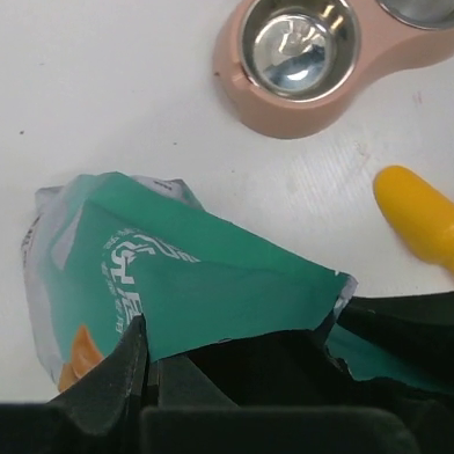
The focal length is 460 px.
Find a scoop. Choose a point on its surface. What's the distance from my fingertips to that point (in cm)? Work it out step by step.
Where the fingertips would meet: at (154, 328), depth ≈ 14.9 cm
Scoop: at (438, 231), depth ≈ 45.5 cm
Forward = object depth - fingertip depth = 45.5 - 14.9 = 30.6 cm
Right of the fingertips ≈ 27.3 cm
Down from the fingertips ≈ -5.9 cm
Total distance = √(forward² + right² + down²) = √(30.6² + 27.3² + (-5.9)²) = 41.4 cm
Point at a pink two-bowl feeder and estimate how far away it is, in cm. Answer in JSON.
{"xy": [299, 50], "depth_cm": 47.5}
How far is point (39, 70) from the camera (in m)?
0.51
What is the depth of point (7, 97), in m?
0.51
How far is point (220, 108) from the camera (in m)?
0.50
